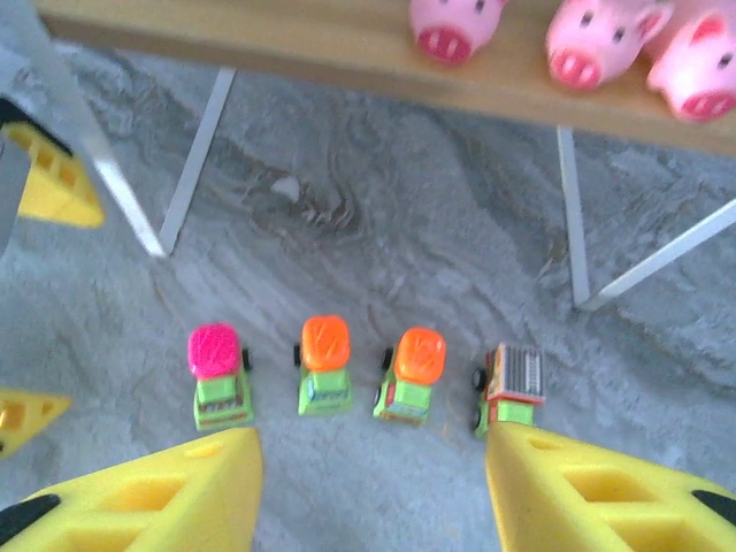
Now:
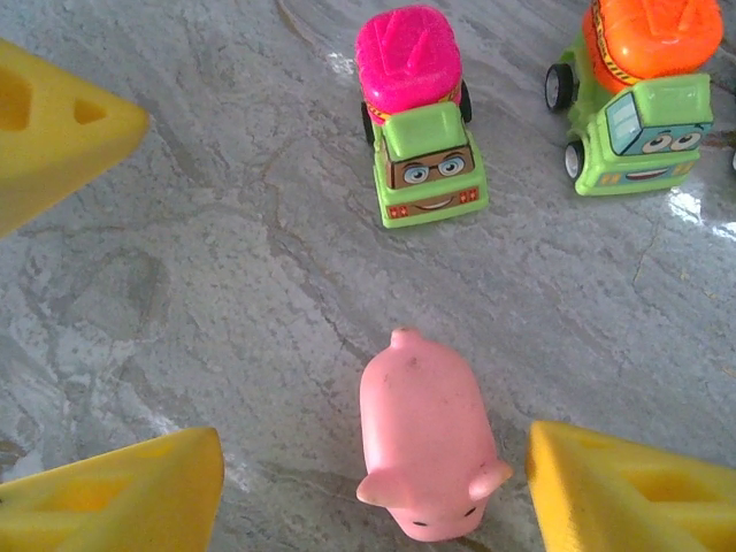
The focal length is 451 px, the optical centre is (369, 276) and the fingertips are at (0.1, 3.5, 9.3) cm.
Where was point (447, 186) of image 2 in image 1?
[228, 412]
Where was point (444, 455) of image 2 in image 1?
out of view
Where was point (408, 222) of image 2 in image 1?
[209, 427]
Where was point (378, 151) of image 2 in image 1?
[197, 389]
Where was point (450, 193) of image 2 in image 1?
[230, 415]
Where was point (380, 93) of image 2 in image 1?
[196, 368]
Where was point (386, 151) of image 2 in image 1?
[198, 396]
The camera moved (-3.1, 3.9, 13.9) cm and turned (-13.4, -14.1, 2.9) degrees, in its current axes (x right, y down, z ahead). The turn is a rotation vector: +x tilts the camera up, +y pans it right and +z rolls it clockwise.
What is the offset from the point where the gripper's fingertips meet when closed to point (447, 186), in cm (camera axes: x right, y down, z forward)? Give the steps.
Same point in image 1: (228, 412)
Lens distortion: small
With the camera's turn undone = (228, 412) rotated by (13.4, 14.1, -2.9) degrees = (351, 303)
Parallax in y = 303 - 186 = 117 px
Pixels from centre = 303 - 276 = 27 px
Depth = (focal length × move down - pixels from centre × move ahead) / parallax = (451 × 3.9 - 27 × 13.9) / 117 = (1758.9 - 375.3) / 117 = 1383.6 / 117 = 11.8 cm
Right of the camera = (x - centre x) × depth / focal length = (447 - 369) × 11.8 / 451 = 2.0 cm
Down from the camera = (y - centre y) × depth / focal length = (186 - 276) × 11.8 / 451 = -2.4 cm
From the fingertips = (right, down, depth) - fingertips = (2.0, -2.4, 11.8) - (0.1, 3.5, 9.3) = (1.9, -5.9, 2.5) cm
Between the fingers? no
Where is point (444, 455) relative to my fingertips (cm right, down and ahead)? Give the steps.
Same point in image 1: out of view, so can't triangulate
Estimated depth ≈ 9.6 cm
Right of the camera = (x - centre x) × depth / focal length = (444 - 369) × 9.6 / 451 = 1.6 cm
Down from the camera = (y - centre y) × depth / focal length = (455 - 276) × 9.6 / 451 = 3.8 cm
From the fingertips = (right, down, depth) - fingertips = (1.6, 3.8, 9.6) - (0.1, 3.5, 9.3) = (1.5, 0.3, 0.3) cm
Between the fingers? yes
